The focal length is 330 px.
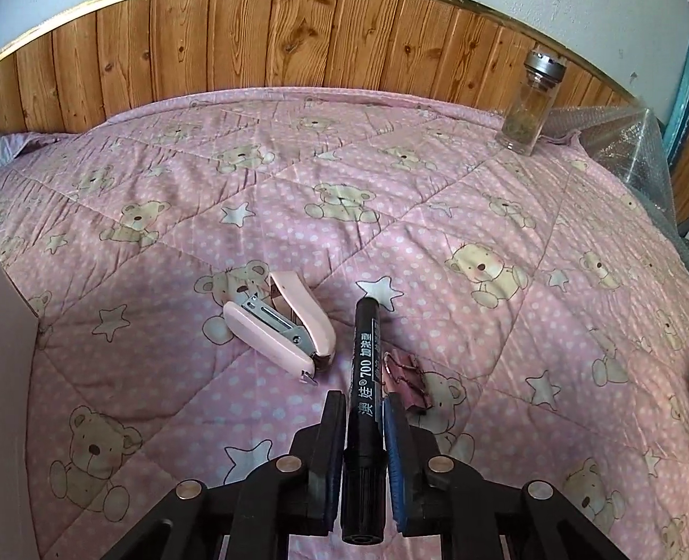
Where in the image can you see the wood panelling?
(257, 35)

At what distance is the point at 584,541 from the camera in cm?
3.4

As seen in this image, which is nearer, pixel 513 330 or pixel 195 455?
pixel 195 455

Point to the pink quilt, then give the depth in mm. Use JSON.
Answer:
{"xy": [416, 211], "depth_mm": 272}

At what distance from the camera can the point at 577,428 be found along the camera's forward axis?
0.497 ft

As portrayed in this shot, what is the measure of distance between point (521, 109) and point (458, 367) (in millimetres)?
474

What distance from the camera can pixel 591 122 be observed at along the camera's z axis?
528mm

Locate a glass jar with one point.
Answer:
(530, 105)

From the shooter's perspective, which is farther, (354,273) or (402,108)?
(402,108)

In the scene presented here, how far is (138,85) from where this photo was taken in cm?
36.8

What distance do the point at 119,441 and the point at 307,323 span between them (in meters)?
0.118

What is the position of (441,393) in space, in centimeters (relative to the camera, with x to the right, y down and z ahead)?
(5.2, 6.0, 16.3)

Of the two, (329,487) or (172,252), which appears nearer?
(329,487)

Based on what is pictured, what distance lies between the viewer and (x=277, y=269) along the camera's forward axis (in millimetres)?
209

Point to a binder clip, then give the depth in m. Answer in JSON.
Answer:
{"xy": [408, 379], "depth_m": 0.157}

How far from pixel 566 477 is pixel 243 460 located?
0.581 ft

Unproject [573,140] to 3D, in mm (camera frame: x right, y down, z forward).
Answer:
(493, -327, 545)

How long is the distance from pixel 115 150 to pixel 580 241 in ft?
1.853

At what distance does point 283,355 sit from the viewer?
0.150 m

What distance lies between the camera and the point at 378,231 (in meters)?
0.248

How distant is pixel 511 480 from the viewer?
0.425 ft
